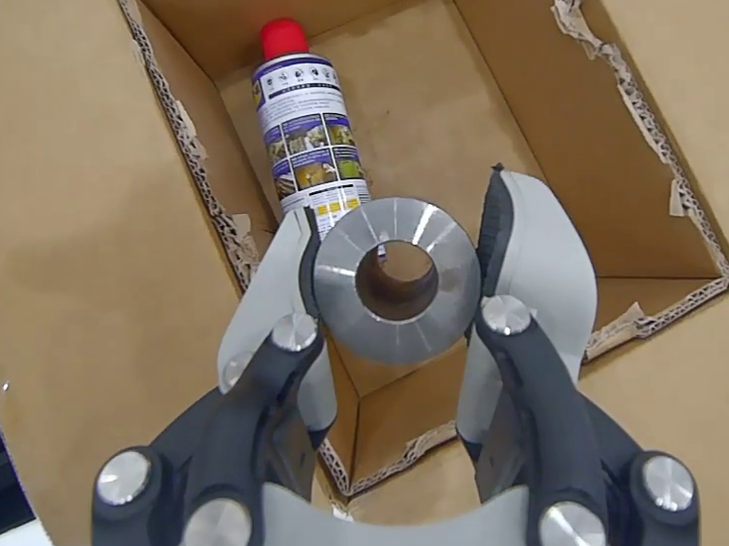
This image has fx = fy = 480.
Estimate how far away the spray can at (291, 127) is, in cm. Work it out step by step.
Real size ~ 6.1 cm
Opposite edges: (262, 135), (346, 113)
Size in pixels = sqrt((346 - 262)**2 + (135 - 113)**2) = 87 px
Distance = focal length * real size / size in pixels = 480 * 6.1 / 87 = 33.7 cm
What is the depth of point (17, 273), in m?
0.213
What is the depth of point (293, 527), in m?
0.060
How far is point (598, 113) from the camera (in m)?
0.289
